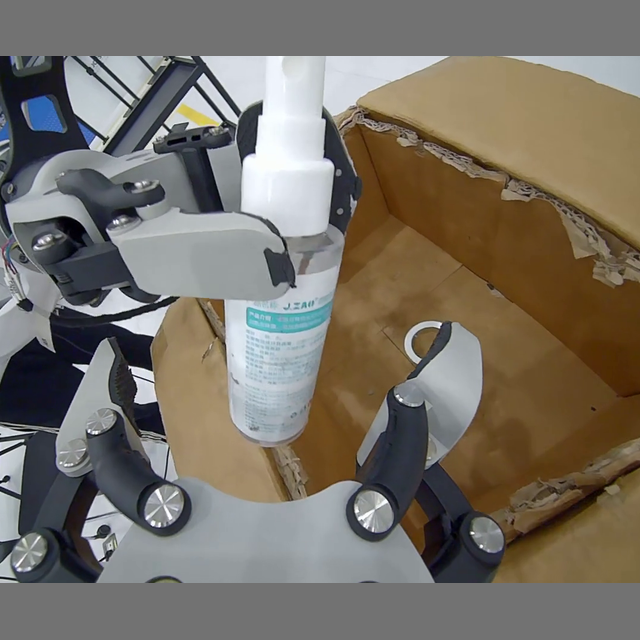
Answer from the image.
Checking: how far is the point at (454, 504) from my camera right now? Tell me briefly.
The depth of the point at (454, 504) is 8.3 cm.
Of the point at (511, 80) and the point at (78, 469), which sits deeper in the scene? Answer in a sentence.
Ranking the point at (511, 80) and the point at (78, 469) by depth, the farther comes out as the point at (511, 80).
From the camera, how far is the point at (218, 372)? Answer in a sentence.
Relative to the camera, the point at (218, 372) sits at a depth of 23.0 cm.
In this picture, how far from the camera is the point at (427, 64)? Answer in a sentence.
In this image, the depth of the point at (427, 64) is roughly 132.3 cm.
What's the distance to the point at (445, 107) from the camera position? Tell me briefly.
The depth at the point at (445, 107) is 20.4 cm.
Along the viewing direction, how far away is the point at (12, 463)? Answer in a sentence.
In this image, the depth of the point at (12, 463) is roughly 159.5 cm.
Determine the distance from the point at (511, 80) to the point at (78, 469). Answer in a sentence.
The estimated distance from the point at (78, 469) to the point at (511, 80) is 31.8 cm.
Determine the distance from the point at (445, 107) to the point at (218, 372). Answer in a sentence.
The straight-line distance between the point at (445, 107) and the point at (218, 372) is 26.6 cm.
